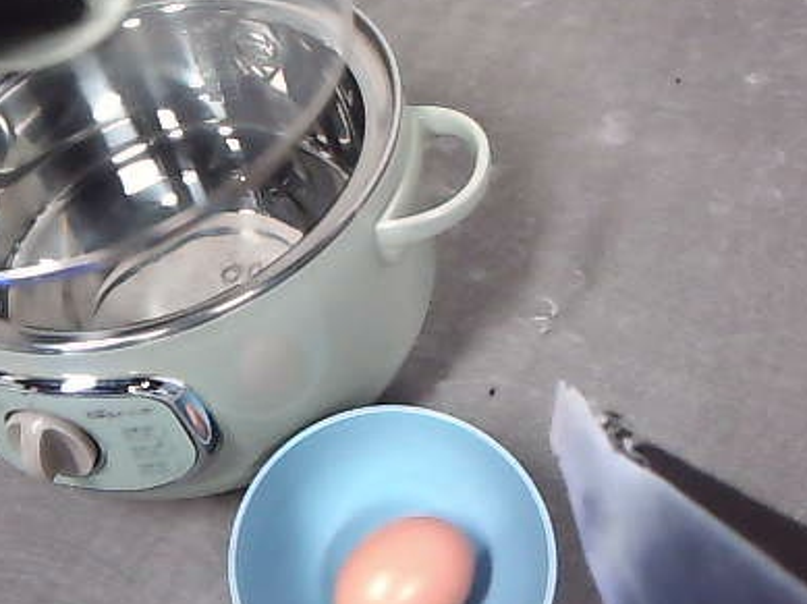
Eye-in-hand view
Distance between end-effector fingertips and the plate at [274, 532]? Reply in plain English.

The gap is 0.263 meters.

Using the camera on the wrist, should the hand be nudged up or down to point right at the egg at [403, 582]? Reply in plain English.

Down.

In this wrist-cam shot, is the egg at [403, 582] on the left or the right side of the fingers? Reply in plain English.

Pretty sure it's right.

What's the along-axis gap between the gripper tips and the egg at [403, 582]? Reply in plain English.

0.169 meters along the approach axis.

